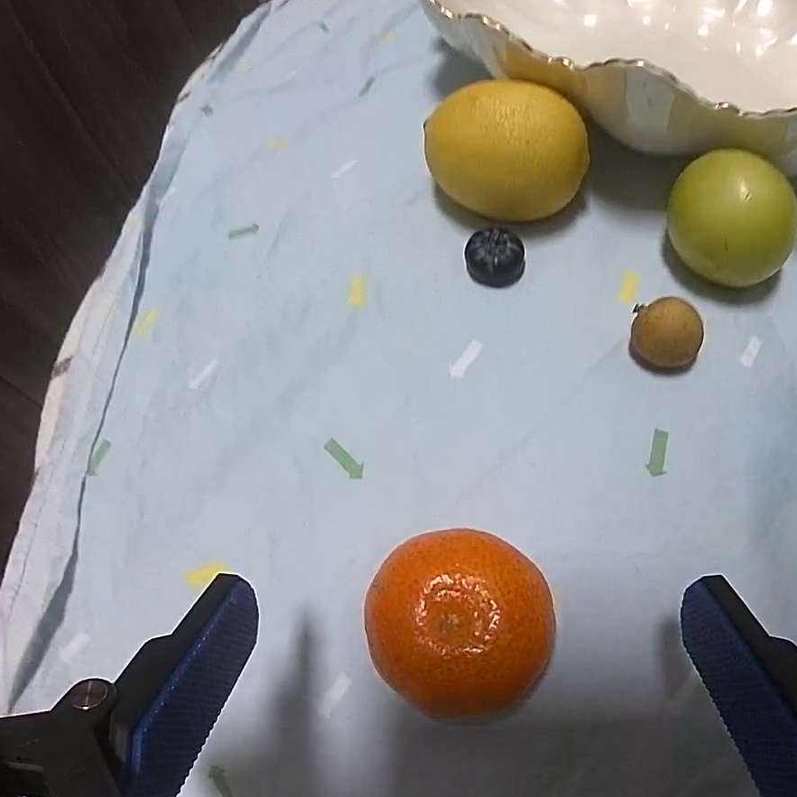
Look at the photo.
What's the minimum gripper opening that fits around the blueberry at [493, 251], in centimeters? Digits only.
2.0
Which one is more in the foreground, the white scalloped bowl at [693, 39] or the blueberry at [493, 251]?
blueberry
dist the lemon at [508, 152] to the cloth at [287, 328], in centimeters? Digits only.
9.8
Which is the more distant of the tangerine at [458, 609] and the cloth at [287, 328]?
cloth
